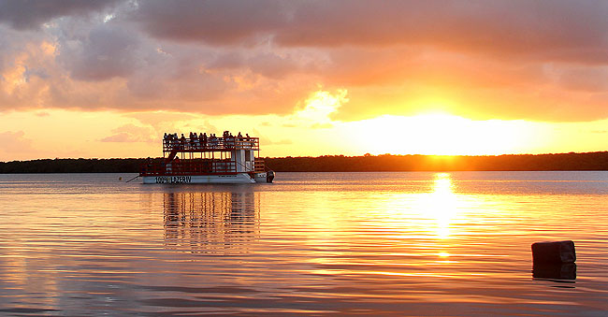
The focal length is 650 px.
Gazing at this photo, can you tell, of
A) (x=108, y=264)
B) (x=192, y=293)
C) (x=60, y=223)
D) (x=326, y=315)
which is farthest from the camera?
(x=60, y=223)

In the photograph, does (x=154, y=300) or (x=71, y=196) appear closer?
(x=154, y=300)

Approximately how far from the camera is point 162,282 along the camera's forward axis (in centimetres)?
1366

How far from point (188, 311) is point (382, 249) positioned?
383 inches

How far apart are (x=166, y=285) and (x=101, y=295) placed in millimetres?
1460

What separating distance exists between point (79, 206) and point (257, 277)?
1309 inches

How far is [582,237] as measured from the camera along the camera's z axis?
22.9m

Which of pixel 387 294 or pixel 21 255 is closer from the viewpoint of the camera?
pixel 387 294

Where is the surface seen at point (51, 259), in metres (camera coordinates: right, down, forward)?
(-6.68, 2.68, 17.25)

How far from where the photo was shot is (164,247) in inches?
795

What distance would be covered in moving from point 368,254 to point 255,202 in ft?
98.8

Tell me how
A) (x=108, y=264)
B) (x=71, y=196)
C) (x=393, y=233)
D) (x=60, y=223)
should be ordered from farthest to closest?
(x=71, y=196) > (x=60, y=223) > (x=393, y=233) > (x=108, y=264)

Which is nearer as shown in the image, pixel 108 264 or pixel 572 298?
pixel 572 298

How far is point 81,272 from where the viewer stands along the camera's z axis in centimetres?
1498

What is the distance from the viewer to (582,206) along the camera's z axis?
43531 millimetres

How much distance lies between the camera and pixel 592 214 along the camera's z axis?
115 ft

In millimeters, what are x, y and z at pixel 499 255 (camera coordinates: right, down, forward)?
(5449, 2705, 18094)

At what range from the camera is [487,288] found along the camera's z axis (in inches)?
509

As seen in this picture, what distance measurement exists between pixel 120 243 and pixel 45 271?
604cm

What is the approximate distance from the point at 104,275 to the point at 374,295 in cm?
624

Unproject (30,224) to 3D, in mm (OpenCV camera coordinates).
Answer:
(-12127, 2944, 28844)

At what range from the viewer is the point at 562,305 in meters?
11.4

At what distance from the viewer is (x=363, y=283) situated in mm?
13555
